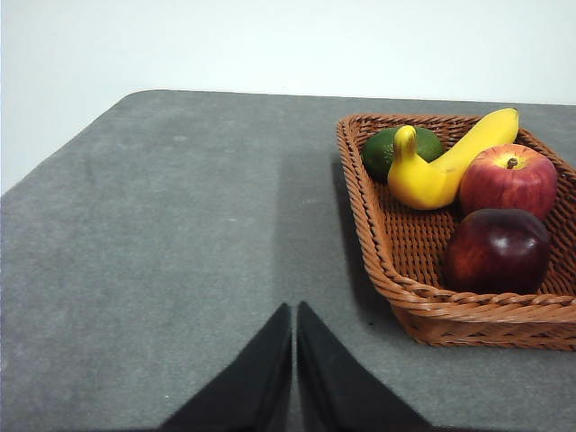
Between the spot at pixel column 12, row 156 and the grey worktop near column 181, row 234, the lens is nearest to the grey worktop near column 181, row 234.
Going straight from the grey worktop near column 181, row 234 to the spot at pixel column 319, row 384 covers 28.9 cm.
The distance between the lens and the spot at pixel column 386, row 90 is 70.4 cm.
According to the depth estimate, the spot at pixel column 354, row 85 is 69.8 cm from the camera.
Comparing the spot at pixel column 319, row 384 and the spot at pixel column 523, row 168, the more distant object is the spot at pixel column 523, row 168.
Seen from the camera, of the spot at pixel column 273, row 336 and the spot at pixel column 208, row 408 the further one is the spot at pixel column 273, row 336.
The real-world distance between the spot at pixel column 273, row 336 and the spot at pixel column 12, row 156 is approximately 84.6 cm.
